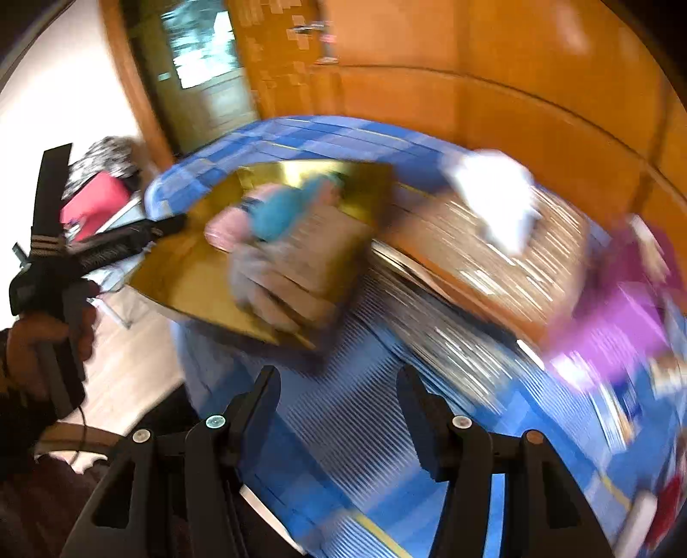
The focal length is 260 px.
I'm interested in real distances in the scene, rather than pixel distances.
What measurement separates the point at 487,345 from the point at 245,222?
29.9 cm

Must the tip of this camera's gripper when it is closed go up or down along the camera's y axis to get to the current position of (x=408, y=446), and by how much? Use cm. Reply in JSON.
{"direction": "down", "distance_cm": 6.9}

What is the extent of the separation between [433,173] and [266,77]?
64.34 inches

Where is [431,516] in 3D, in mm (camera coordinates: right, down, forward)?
(66, 152, 130)

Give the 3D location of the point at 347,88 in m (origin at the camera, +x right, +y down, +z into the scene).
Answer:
(0.028, -0.579, 0.555)

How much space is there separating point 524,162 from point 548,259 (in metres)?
0.398

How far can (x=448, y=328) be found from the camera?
0.216 meters

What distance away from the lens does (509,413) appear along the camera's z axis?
0.163 metres

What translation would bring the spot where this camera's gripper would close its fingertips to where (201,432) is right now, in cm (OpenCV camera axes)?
(-4.2, 0.4, -6.4)

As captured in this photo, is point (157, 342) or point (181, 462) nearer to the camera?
point (181, 462)

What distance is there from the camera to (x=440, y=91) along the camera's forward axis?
0.384 m

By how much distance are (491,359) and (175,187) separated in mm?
728

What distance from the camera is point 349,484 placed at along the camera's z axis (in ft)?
0.506

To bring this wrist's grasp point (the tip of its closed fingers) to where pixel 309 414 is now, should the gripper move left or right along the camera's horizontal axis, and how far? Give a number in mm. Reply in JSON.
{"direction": "left", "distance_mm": 23}

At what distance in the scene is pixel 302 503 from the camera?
15.0 centimetres

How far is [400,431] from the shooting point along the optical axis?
172 mm

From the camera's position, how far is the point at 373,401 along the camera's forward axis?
7.50 inches

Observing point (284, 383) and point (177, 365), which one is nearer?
point (284, 383)

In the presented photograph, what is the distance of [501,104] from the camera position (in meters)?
0.307

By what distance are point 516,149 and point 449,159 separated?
144 millimetres

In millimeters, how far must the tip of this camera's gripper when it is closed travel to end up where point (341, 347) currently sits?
94

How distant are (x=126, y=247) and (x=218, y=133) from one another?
3.612 m

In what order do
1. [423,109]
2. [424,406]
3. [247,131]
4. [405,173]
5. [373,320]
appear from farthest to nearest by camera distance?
[247,131]
[423,109]
[405,173]
[373,320]
[424,406]

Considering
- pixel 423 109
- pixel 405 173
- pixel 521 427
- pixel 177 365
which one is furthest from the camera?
pixel 177 365

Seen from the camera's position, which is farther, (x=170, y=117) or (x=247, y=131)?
(x=170, y=117)

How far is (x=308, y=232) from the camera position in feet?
0.850

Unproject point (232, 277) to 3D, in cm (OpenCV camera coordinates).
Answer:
(-10.0, -2.2, 23.7)
